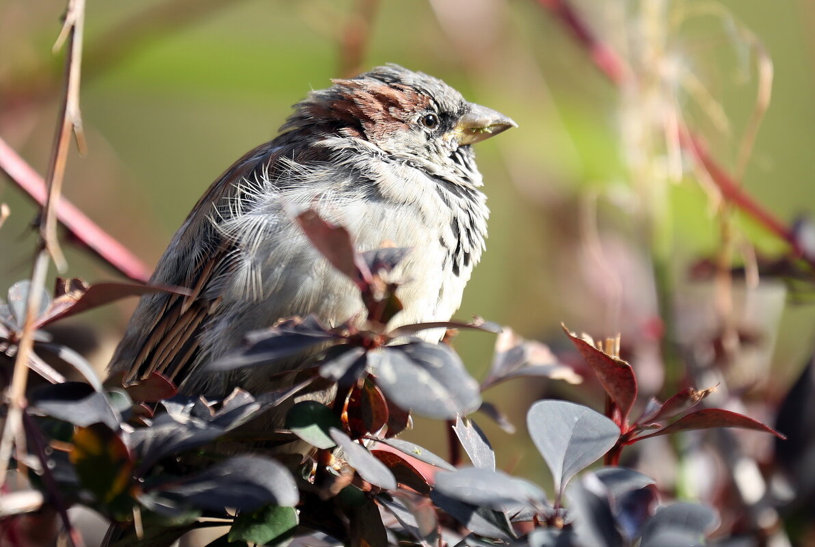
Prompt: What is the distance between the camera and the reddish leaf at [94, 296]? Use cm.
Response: 18.3

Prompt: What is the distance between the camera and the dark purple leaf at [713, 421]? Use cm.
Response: 19.1

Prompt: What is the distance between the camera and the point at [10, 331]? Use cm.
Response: 18.7

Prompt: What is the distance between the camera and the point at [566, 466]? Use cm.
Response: 17.9

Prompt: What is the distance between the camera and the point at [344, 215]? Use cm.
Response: 25.8

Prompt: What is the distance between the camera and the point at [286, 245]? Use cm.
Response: 25.4

